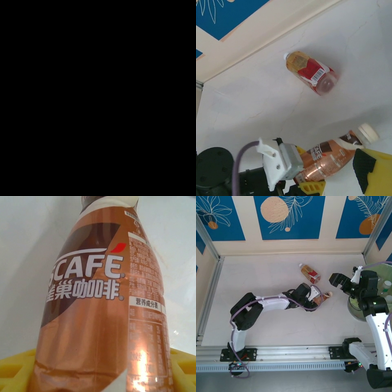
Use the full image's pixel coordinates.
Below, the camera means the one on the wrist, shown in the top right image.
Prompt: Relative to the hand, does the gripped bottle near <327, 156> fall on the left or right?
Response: right

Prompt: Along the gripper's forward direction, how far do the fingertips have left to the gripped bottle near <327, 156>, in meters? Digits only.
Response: 0.129

